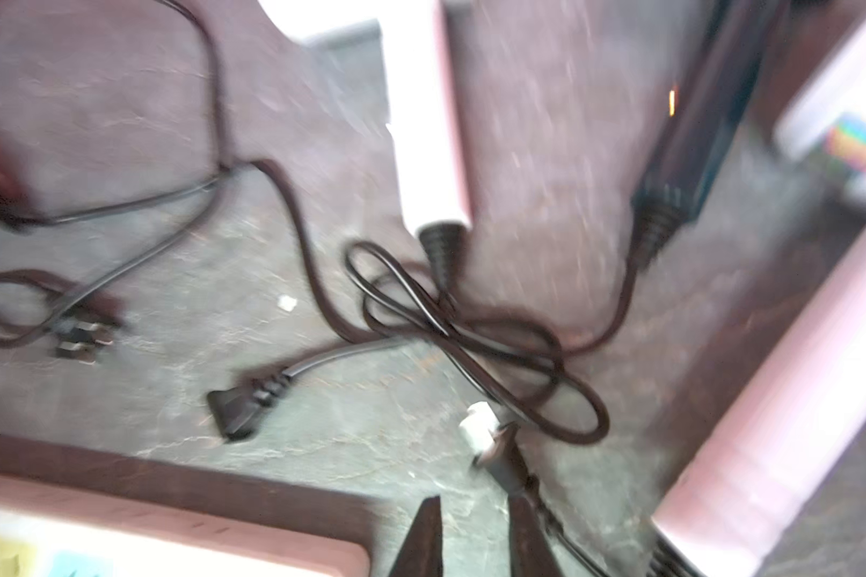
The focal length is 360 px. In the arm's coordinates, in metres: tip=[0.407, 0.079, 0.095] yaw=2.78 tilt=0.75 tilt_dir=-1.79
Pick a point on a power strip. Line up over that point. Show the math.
Power strip: at (87, 569)
Going straight down, the gripper lands at: (496, 485)
Error right in the picture ≈ -0.173 m
Error up in the picture ≈ -0.034 m
Picture right, in the arm's axes = (cos(yaw), sin(yaw)) = (cos(2.78), sin(2.78)) = (-0.935, 0.354)
Picture up, in the arm's axes = (-sin(yaw), cos(yaw)) = (-0.354, -0.935)
Move = error right * picture right + error up * picture up = -0.173 * (-0.935, 0.354) + (-0.034) * (-0.354, -0.935) = (0.174, -0.029) m
Target = tip + move = (0.407, 0.079) + (0.174, -0.029) = (0.581, 0.050) m
Length of the move = sqrt(0.174^2 + (-0.029)^2) = 0.176 m
Already lined up (within 0.02 m)? 0.176 >= 0.02, so no
